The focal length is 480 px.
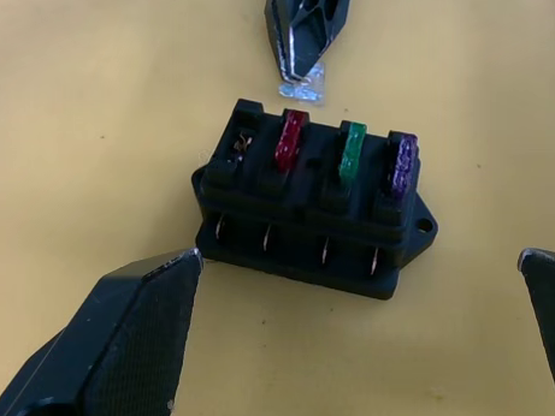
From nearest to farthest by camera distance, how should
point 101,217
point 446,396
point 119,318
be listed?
point 119,318, point 446,396, point 101,217

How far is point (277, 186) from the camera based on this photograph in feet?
0.41

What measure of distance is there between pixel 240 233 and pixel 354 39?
0.11m

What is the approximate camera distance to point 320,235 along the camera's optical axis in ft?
0.42

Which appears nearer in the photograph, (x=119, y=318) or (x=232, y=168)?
(x=119, y=318)

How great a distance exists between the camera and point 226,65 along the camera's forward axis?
0.20 meters

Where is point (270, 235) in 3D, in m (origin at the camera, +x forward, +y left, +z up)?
(0.136, 0.002, -0.008)

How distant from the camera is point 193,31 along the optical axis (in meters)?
0.21

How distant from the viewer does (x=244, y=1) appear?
0.723ft

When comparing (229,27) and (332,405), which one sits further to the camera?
(229,27)

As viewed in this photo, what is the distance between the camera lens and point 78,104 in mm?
187

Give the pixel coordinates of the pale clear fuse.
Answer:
(300, 87)

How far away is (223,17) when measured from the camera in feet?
0.70

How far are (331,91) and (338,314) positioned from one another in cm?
9.2

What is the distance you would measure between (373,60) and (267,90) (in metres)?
0.05

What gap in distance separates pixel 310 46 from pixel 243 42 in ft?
0.10

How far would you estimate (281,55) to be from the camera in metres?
0.19

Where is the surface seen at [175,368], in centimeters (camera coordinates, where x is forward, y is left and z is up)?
(8.7, 1.9, -3.0)
